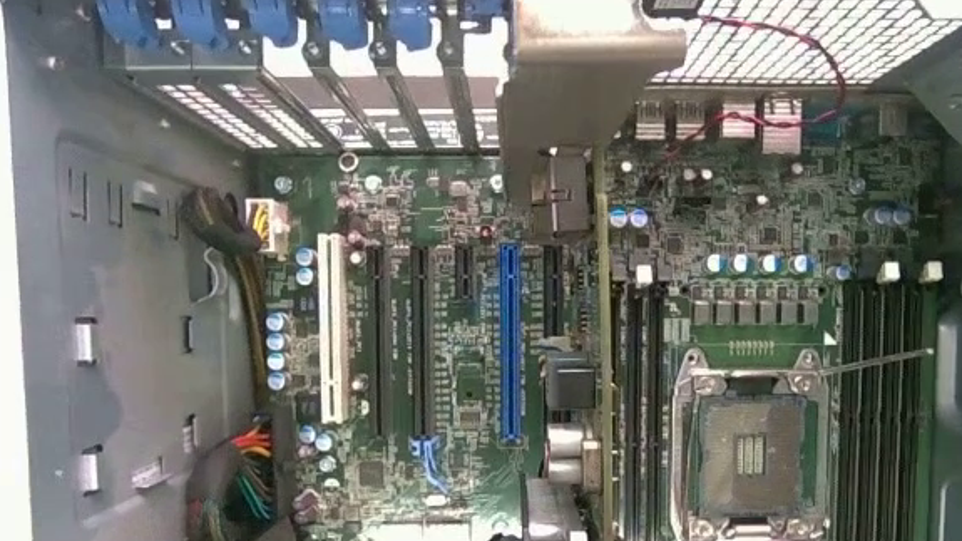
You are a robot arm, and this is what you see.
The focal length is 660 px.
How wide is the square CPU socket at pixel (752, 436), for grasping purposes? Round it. 5cm
